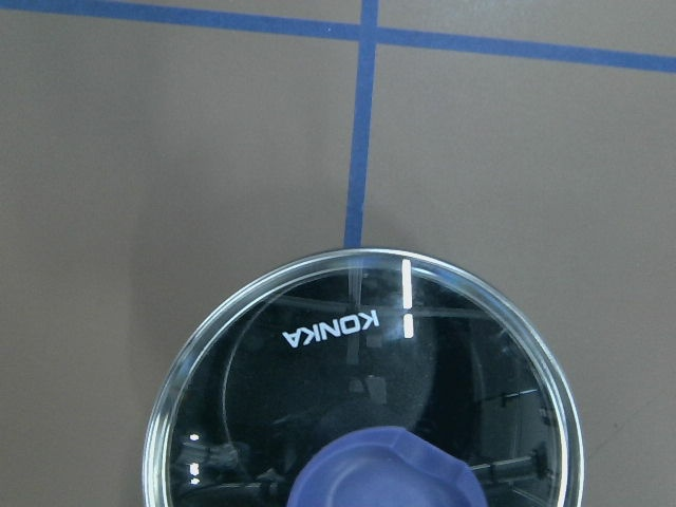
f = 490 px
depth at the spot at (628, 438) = 11.6 inches
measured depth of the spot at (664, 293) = 11.7 inches
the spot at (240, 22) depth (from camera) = 11.2 inches
